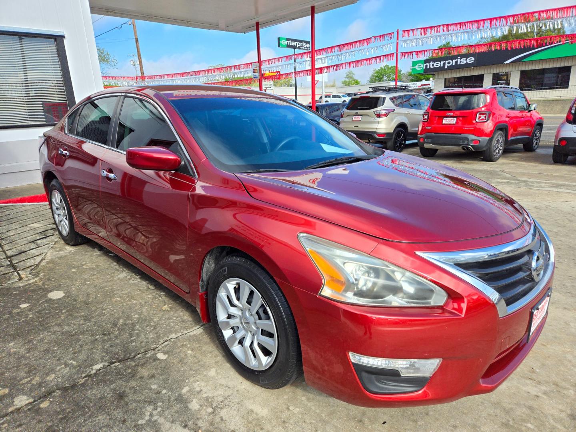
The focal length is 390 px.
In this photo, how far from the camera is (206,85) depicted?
10.7ft

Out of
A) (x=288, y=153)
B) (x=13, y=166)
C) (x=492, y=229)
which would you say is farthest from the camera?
(x=13, y=166)

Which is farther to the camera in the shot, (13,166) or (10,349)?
(13,166)

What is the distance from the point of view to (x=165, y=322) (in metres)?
2.74

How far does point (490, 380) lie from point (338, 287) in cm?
78

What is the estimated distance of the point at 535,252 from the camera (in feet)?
6.15

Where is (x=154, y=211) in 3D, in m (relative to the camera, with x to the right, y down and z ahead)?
(-0.86, -0.03, 2.52)

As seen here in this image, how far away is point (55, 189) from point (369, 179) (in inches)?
134

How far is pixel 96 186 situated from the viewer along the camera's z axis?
3166 mm

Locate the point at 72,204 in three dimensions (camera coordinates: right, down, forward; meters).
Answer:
(-2.05, -0.11, 3.72)

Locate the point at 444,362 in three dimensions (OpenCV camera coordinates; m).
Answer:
(0.62, 0.58, 1.55)

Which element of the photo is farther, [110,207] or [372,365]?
[110,207]

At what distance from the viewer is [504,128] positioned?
9227 millimetres

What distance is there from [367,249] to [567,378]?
1.55 m

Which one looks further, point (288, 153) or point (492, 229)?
point (288, 153)

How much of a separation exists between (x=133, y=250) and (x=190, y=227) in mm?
908

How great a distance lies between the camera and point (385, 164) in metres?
2.61

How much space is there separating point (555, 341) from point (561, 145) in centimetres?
745

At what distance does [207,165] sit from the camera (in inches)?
88.0

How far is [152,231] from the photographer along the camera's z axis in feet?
8.50

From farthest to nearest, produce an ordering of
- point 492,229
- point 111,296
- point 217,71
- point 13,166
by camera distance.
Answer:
1. point 217,71
2. point 13,166
3. point 111,296
4. point 492,229

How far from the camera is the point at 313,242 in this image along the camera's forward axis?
1649mm

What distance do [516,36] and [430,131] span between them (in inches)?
2003
